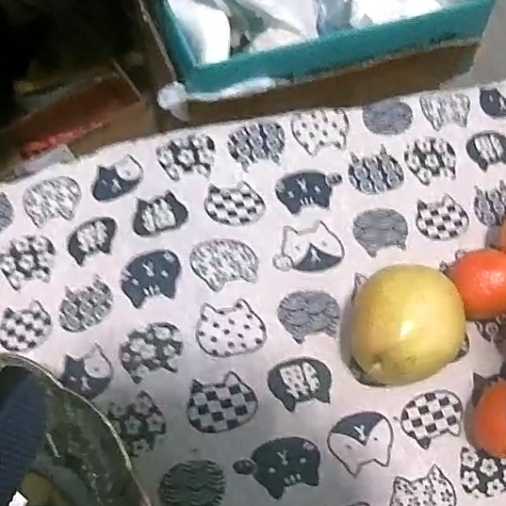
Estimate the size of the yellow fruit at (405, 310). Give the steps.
True size ≈ 6.6 cm
Edge pixels: (405, 265), (405, 383)
Size in pixels = 383 − 265 = 118 px
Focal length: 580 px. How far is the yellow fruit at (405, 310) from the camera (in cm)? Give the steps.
Depth = focal length × true size / size in pixels = 580 × 6.6 / 118 = 32.4 cm
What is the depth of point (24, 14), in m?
0.594
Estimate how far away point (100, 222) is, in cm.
38.5
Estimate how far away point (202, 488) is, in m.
0.284
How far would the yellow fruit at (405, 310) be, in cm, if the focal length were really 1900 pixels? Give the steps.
Depth = focal length × true size / size in pixels = 1900 × 6.6 / 118 = 106.3 cm
